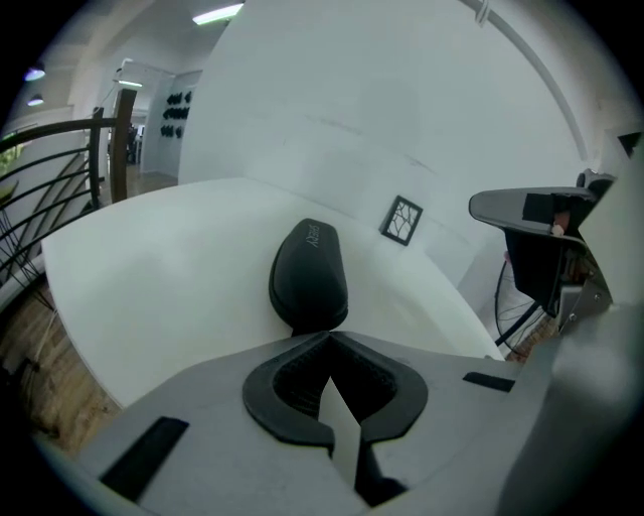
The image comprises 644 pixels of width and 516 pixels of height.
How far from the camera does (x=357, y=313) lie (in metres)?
0.178

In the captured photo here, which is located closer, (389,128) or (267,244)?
(267,244)

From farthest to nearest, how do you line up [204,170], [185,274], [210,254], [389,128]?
[204,170] → [389,128] → [210,254] → [185,274]

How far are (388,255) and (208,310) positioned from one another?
38.1 centimetres

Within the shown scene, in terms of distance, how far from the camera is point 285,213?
1.162ft

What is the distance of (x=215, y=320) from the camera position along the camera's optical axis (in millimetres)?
101

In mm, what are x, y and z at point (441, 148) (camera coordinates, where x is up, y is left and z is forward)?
(384, -409, 394)

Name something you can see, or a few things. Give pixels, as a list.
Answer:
- case (308, 276)

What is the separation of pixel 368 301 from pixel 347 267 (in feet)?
0.241

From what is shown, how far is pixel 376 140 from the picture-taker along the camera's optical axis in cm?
42.0

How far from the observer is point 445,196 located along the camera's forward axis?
467mm

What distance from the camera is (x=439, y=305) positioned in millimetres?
262

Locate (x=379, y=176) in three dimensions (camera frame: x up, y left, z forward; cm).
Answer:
(27.6, -18.6, 47.5)

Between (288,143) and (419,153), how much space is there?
1.495ft

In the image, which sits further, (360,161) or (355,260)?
(360,161)

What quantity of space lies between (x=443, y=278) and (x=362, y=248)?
298mm

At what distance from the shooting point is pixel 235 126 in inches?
16.67

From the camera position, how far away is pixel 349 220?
51.1 centimetres
